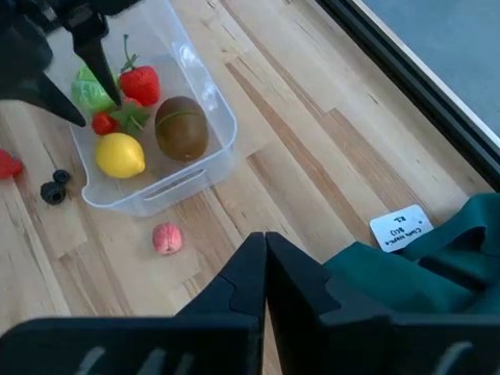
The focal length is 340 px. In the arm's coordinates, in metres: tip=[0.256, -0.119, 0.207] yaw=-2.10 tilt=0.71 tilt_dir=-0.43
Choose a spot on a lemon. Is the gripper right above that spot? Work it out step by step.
Lemon: at (119, 151)
Spot straight below the gripper: (265, 289)
Gap right in the image: about -0.140 m
Gap up in the image: about 0.129 m
Image right, in the arm's axes = (cos(yaw), sin(yaw)) = (cos(-2.10), sin(-2.10)) = (-0.505, -0.863)
Image up, in the arm's axes = (-sin(yaw), cos(yaw)) = (0.863, -0.505)
Move = gap right * image right + gap up * image up = -0.140 * (-0.505, -0.863) + 0.129 * (0.863, -0.505) = (0.182, 0.056) m
Target = tip + move = (0.256, -0.119) + (0.182, 0.056) = (0.438, -0.063) m
Distance to move = sqrt(0.182^2 + 0.056^2) = 0.190 m
Lined up (within 0.02 m)? 0.190 >= 0.02, so no
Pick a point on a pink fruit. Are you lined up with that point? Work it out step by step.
Pink fruit: at (168, 240)
Spot straight below the gripper: (265, 289)
Gap right in the image: about -0.093 m
Gap up in the image: about 0.045 m
Image right, in the arm's axes = (cos(yaw), sin(yaw)) = (cos(-2.10), sin(-2.10)) = (-0.505, -0.863)
Image up, in the arm's axes = (-sin(yaw), cos(yaw)) = (0.863, -0.505)
Move = gap right * image right + gap up * image up = -0.093 * (-0.505, -0.863) + 0.045 * (0.863, -0.505) = (0.086, 0.058) m
Target = tip + move = (0.256, -0.119) + (0.086, 0.058) = (0.342, -0.061) m
Distance to move = sqrt(0.086^2 + 0.058^2) = 0.104 m
Lined up (within 0.02 m)? 0.104 >= 0.02, so no
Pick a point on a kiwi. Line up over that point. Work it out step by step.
Kiwi: at (181, 124)
Spot straight below the gripper: (265, 289)
Gap right in the image: about -0.077 m
Gap up in the image: about 0.153 m
Image right, in the arm's axes = (cos(yaw), sin(yaw)) = (cos(-2.10), sin(-2.10)) = (-0.505, -0.863)
Image up, in the arm's axes = (-sin(yaw), cos(yaw)) = (0.863, -0.505)
Move = gap right * image right + gap up * image up = -0.077 * (-0.505, -0.863) + 0.153 * (0.863, -0.505) = (0.171, -0.011) m
Target = tip + move = (0.256, -0.119) + (0.171, -0.011) = (0.427, -0.130) m
Distance to move = sqrt(0.171^2 + (-0.011)^2) = 0.171 m
Lined up already (within 0.02 m)? 0.171 >= 0.02, so no
